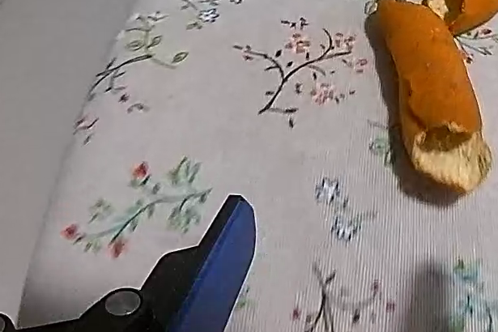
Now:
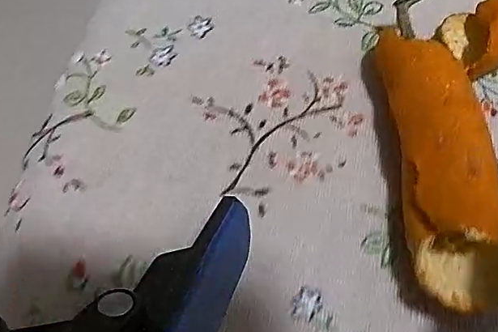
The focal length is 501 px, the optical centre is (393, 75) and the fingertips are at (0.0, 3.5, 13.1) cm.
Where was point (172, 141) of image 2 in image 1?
[218, 75]
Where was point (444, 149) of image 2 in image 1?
[431, 71]
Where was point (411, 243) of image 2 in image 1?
[408, 142]
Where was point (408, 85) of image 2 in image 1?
[402, 31]
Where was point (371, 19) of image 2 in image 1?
out of view
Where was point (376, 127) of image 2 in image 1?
[378, 68]
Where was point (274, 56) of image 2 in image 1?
[296, 17]
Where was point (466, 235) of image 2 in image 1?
[448, 128]
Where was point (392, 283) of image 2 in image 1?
[393, 176]
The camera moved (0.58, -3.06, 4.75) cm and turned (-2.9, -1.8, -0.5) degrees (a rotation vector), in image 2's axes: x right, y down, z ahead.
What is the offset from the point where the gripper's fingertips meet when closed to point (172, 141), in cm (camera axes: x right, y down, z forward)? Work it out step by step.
In image 1: (218, 75)
Lens distortion: noticeable, but triangulation still works here
Without the rotation = (218, 75) rotated by (2.9, 1.8, 0.5) degrees = (235, 48)
Disparity in y = 48 - 141 = -93 px
Pixels from centre = 48 - 75 = -27 px
Depth = (focal length * move down - pixels from centre * move ahead) / disparity = (501 * (-3.06) - (-27) * 4.75) / (-93) = (-1533.06 - (-128.25)) / (-93) = -1404.81 / (-93) = 15.1 cm
Right of the camera: about -7.2 cm
Down from the camera: about 2.2 cm
From the fingertips = (right, down, depth) - fingertips = (-7.2, 2.2, 15.1) - (0.0, 3.5, 13.1) = (-7.2, -1.3, 2.0) cm
Would closing now pinch that exact spot? no
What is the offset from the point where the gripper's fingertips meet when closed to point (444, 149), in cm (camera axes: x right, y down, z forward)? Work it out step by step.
In image 1: (431, 71)
Lens distortion: small
Without the rotation = (431, 71) rotated by (2.9, 1.8, 0.5) degrees = (447, 46)
Disparity in y = 46 - 149 = -103 px
Pixels from centre = 46 - 75 = -29 px
Depth = (focal length * move down - pixels from centre * move ahead) / disparity = (501 * (-3.06) - (-29) * 4.75) / (-103) = (-1533.06 - (-137.75)) / (-103) = -1395.31 / (-103) = 13.5 cm
Right of the camera = (x - centre x) * depth / focal length = (444 - 393) * 13.5 / 501 = 1.4 cm
Down from the camera = (y - centre y) * depth / focal length = (149 - 75) * 13.5 / 501 = 2.0 cm
From the fingertips = (right, down, depth) - fingertips = (1.4, 2.0, 13.5) - (0.0, 3.5, 13.1) = (1.4, -1.5, 0.4) cm
Would closing now pinch that exact spot? maybe
